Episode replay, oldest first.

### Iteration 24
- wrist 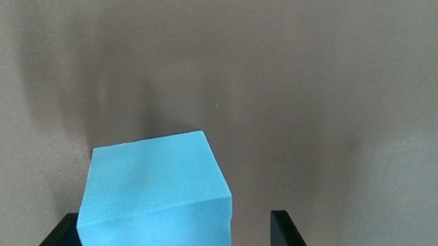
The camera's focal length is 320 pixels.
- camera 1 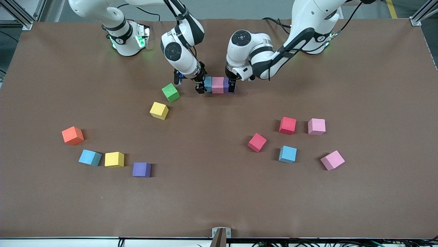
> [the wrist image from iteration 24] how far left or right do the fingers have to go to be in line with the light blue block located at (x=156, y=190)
Left by 0.6 centimeters
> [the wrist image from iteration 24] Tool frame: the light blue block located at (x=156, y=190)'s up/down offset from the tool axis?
Up by 2.9 centimeters

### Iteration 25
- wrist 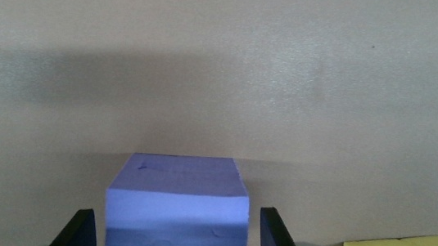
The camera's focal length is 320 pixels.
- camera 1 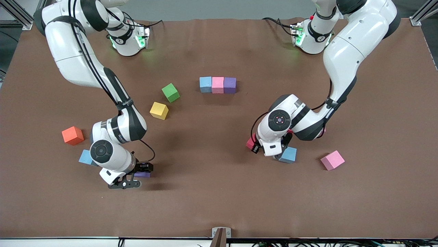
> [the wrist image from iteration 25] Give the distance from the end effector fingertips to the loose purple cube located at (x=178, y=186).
3.7 centimeters
